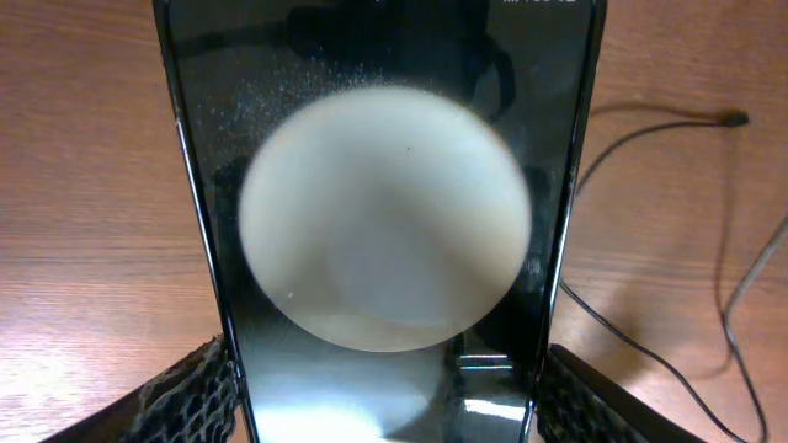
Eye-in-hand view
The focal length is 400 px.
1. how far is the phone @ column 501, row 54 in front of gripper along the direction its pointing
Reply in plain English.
To be level with the phone @ column 501, row 54, the gripper must still advance 0.006 m.
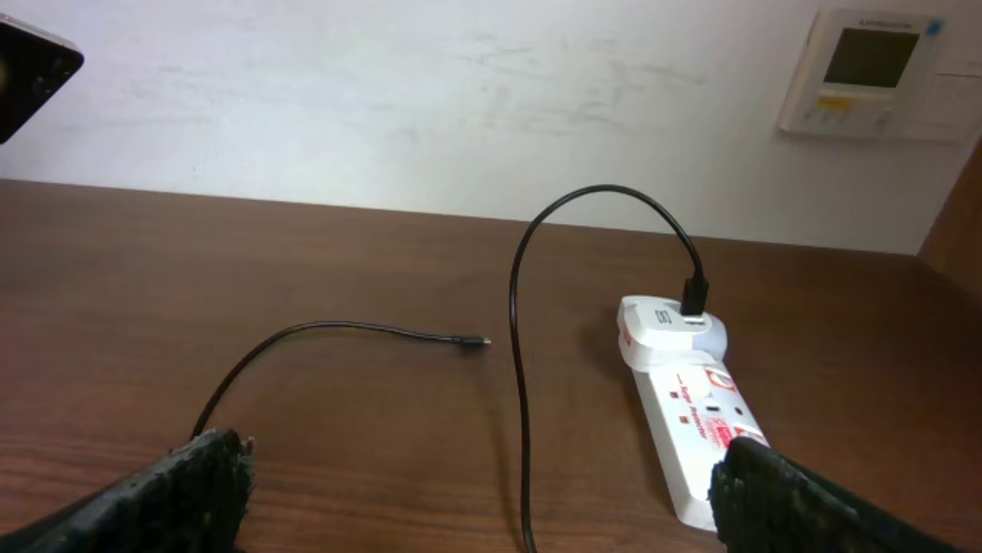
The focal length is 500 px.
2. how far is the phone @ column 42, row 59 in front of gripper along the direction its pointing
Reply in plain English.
To be level with the phone @ column 42, row 59, the gripper must still advance 0.172 m.
